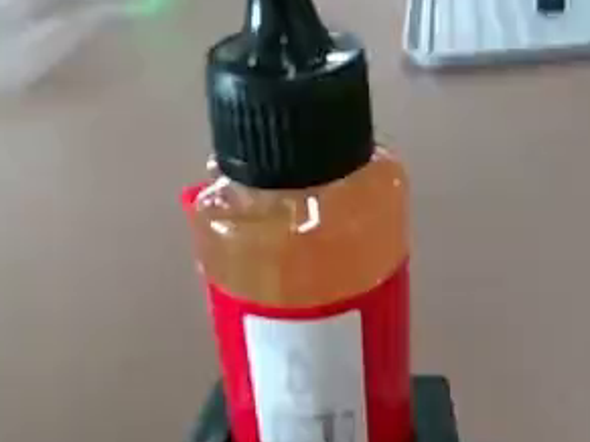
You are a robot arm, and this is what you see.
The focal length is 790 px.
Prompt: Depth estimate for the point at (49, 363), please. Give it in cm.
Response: ~32.3 cm

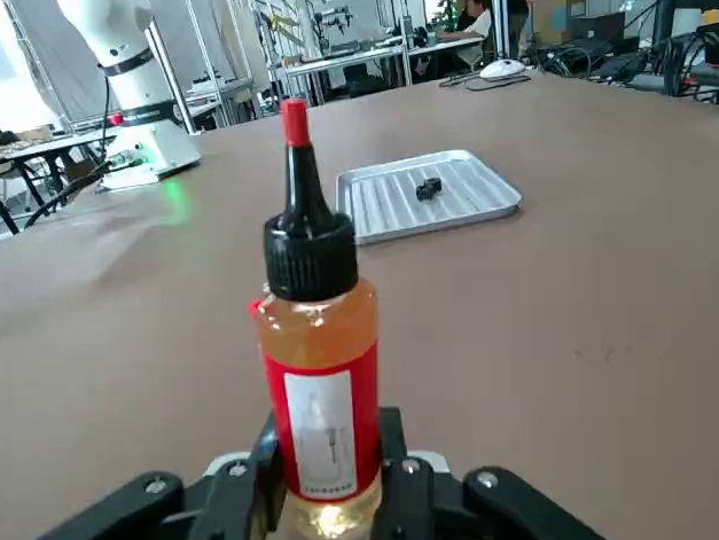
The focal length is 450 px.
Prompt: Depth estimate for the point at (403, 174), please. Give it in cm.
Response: ~64.8 cm

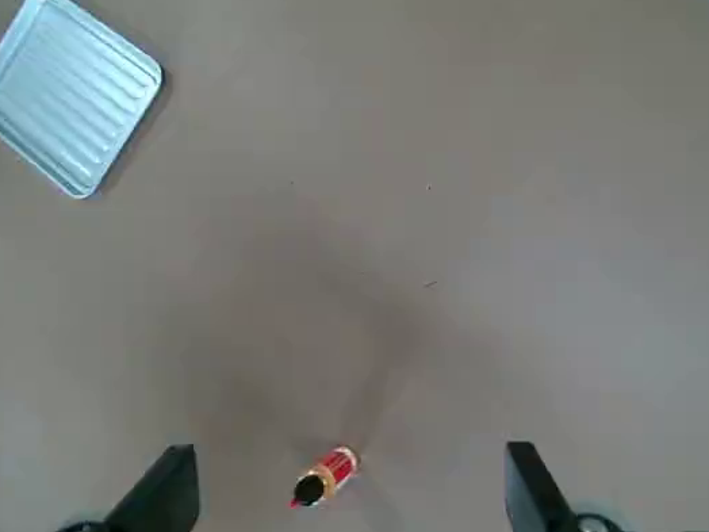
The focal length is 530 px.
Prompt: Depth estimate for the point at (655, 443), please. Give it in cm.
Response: ~46.1 cm

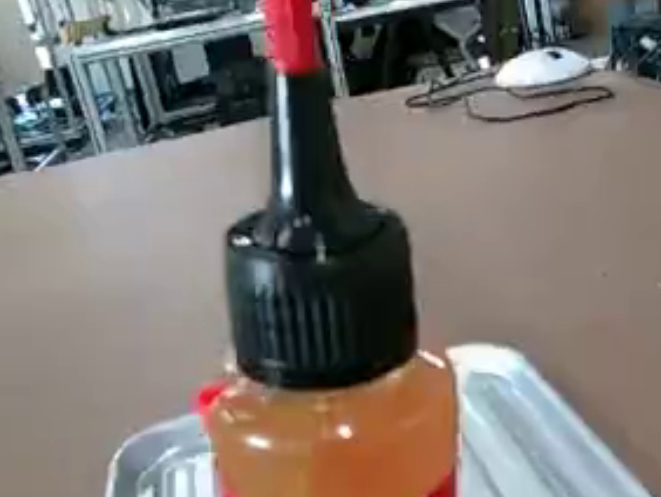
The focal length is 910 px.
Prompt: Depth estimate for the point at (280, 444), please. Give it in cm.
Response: ~10.4 cm

